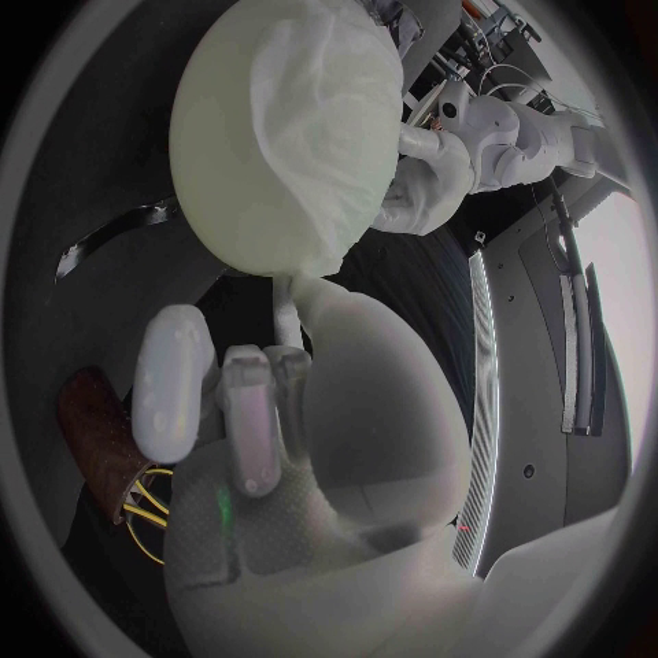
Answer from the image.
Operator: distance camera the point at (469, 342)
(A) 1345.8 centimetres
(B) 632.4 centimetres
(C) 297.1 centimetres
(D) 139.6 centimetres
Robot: (D)
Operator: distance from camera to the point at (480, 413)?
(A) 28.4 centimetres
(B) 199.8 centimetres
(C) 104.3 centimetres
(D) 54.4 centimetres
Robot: (C)
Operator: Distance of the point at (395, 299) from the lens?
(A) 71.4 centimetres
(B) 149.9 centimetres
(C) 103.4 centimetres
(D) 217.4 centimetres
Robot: (C)
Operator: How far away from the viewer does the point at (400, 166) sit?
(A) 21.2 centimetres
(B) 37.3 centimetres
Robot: (A)
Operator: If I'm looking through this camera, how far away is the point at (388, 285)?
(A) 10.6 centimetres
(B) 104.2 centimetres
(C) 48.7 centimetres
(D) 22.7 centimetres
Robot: (B)
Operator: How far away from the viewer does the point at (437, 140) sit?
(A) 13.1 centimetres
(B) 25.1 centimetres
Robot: (A)
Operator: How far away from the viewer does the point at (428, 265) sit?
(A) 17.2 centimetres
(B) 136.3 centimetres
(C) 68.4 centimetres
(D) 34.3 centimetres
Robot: (B)
